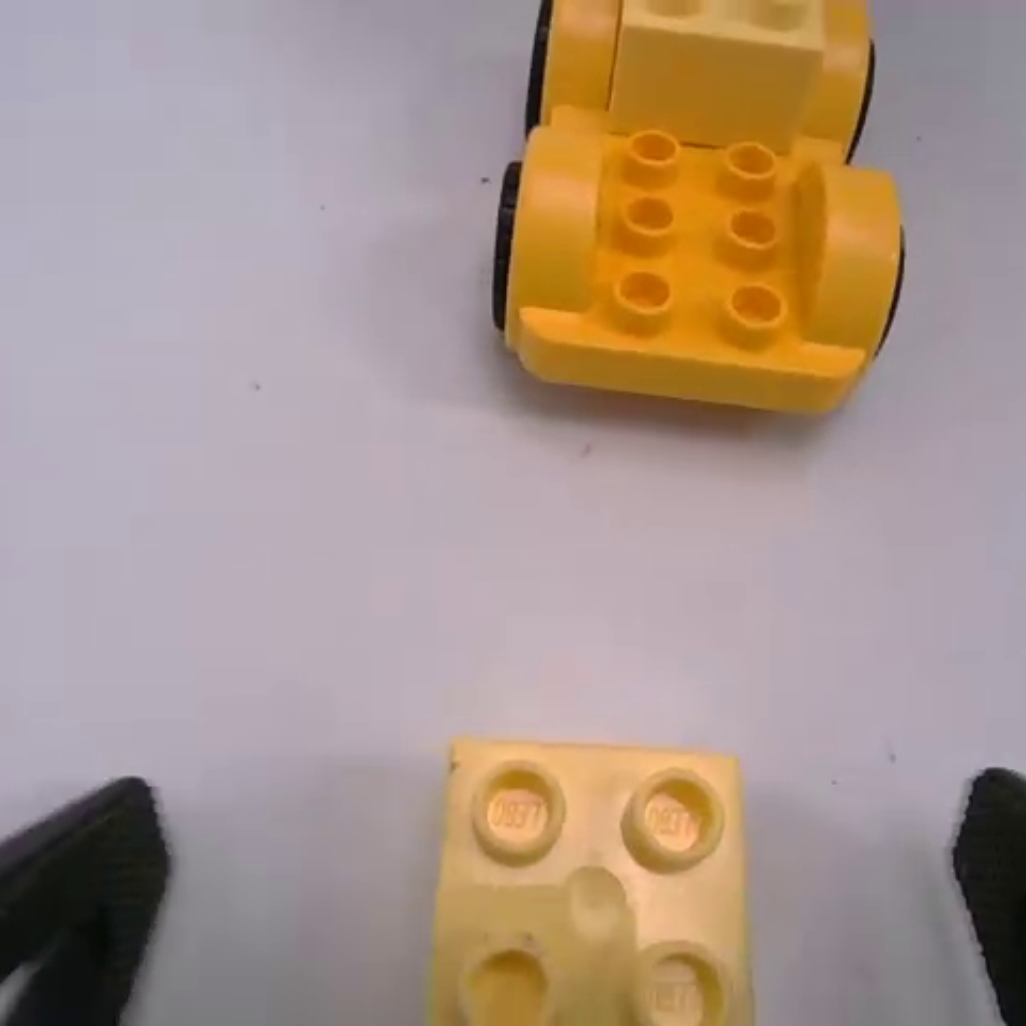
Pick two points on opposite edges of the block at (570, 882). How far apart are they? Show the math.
True span ≈ 3.1 cm
Edges: (441, 882), (742, 882)
Span in pixels = 742 − 441 = 301 px
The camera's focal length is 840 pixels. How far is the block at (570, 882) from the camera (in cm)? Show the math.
Depth = focal length × true span / span in pixels = 840 × 3.1 / 301 = 8.7 cm
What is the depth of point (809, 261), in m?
0.12
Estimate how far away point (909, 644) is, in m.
0.12
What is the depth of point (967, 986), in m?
0.10
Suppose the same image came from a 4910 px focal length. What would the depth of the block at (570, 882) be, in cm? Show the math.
Depth = focal length × true span / span in pixels = 4910 × 3.1 / 301 = 50.6 cm
